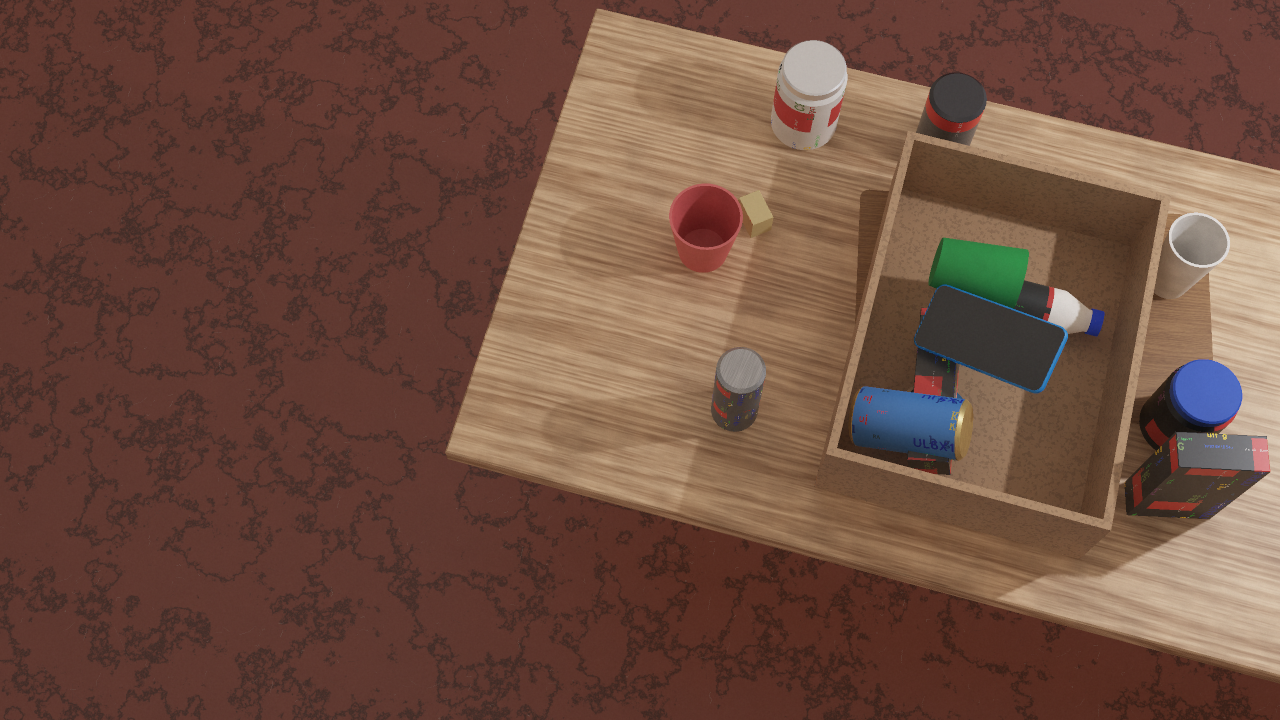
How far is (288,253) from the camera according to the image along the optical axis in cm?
262.3

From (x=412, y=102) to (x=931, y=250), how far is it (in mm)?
1218

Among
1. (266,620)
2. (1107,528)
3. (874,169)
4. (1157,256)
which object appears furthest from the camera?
(266,620)

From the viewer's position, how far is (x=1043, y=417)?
1.75 meters

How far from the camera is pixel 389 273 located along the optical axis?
2.61 metres

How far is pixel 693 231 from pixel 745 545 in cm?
75.8

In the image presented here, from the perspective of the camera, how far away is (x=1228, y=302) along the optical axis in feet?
5.92

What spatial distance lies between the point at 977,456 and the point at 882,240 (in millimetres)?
267

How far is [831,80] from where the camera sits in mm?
1766

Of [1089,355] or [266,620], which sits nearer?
[1089,355]

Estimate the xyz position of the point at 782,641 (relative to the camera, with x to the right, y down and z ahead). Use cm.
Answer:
(22.0, 43.5, 238.3)

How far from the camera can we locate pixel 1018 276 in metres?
1.67

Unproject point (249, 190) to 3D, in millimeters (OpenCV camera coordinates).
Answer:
(-675, -293, 2667)

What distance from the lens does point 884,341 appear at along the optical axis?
5.852 feet

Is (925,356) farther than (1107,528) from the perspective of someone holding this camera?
Yes

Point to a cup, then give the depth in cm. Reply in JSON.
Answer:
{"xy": [705, 225], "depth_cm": 182.9}

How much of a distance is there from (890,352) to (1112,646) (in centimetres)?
87.2

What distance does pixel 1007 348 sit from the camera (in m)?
1.64
